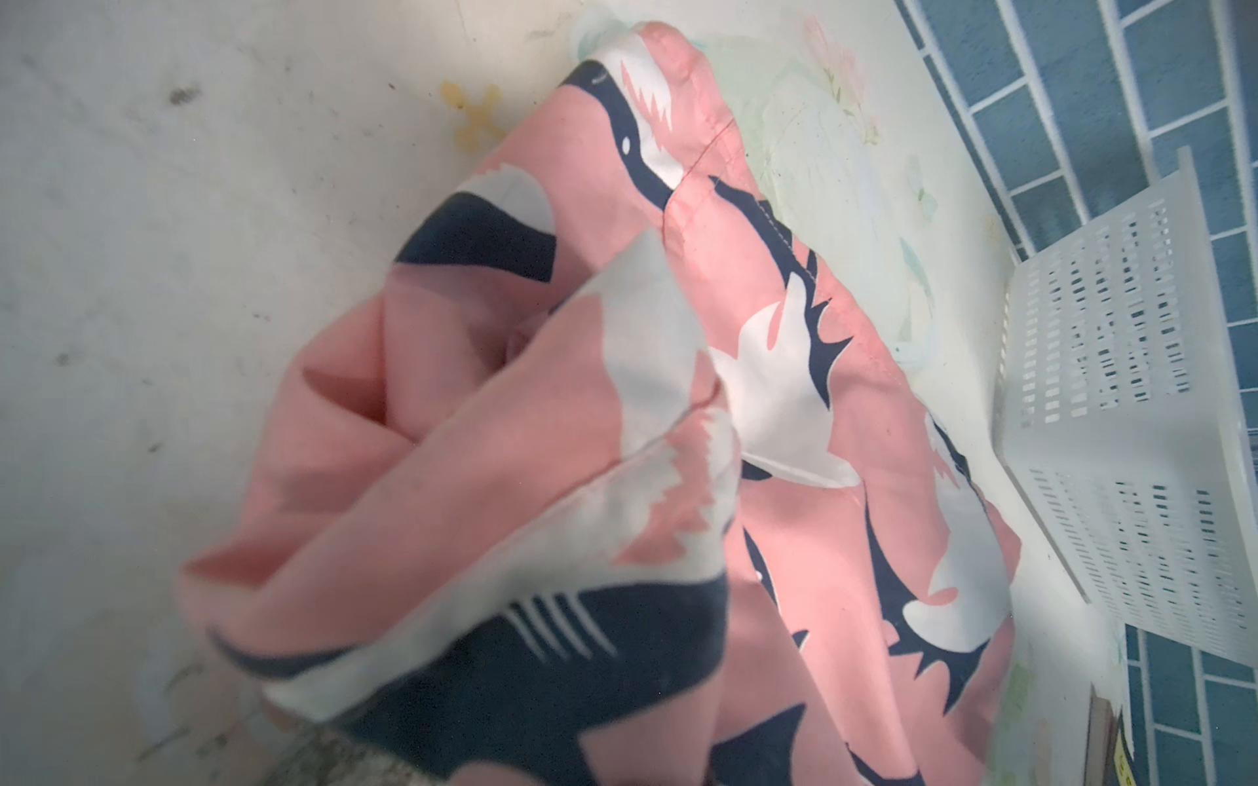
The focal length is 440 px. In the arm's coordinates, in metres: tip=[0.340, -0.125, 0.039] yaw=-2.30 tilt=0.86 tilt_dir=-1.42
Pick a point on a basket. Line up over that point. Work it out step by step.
Basket: at (1120, 418)
Where the gripper would land: (555, 627)
Error right in the image ~ 0.336 m
Error up in the image ~ 0.071 m
Image right, in the arm's axes = (cos(yaw), sin(yaw)) = (cos(-2.30), sin(-2.30)) = (-0.666, -0.746)
Image up, in the arm's axes = (-sin(yaw), cos(yaw)) = (0.746, -0.666)
Move = error right * image right + error up * image up = 0.336 * (-0.666, -0.746) + 0.071 * (0.746, -0.666) = (-0.171, -0.298) m
Target = tip + move = (0.340, -0.125) + (-0.171, -0.298) = (0.169, -0.423) m
Distance to move = sqrt((-0.171)**2 + (-0.298)**2) = 0.344 m
Lined up to begin with (within 0.02 m)? 0.344 >= 0.02, so no
